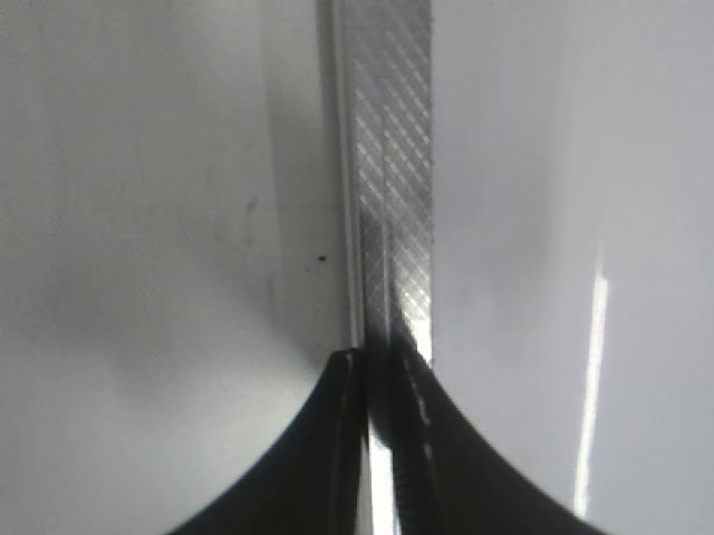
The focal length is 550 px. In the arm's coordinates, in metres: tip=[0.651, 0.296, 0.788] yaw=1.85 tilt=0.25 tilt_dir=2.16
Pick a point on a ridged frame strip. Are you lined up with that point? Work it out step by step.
Ridged frame strip: at (391, 167)
Where the gripper would land: (363, 397)
Offset right in the image ≈ 0.001 m
Offset up in the image ≈ 0.054 m
Image right, in the arm's axes = (cos(yaw), sin(yaw)) = (cos(1.85), sin(1.85)) = (-0.276, 0.961)
Image up, in the arm's axes = (-sin(yaw), cos(yaw)) = (-0.961, -0.276)
Move = offset right × image right + offset up × image up = 0.001 × (-0.276, 0.961) + 0.054 × (-0.961, -0.276) = (-0.052, -0.014) m
New position = tip + move = (0.651, 0.296) + (-0.052, -0.014) = (0.599, 0.282) m
Distance to move = √((-0.052)² + (-0.014)²) = 0.054 m
Lined up (within 0.02 m)? 0.054 ≥ 0.02, so no
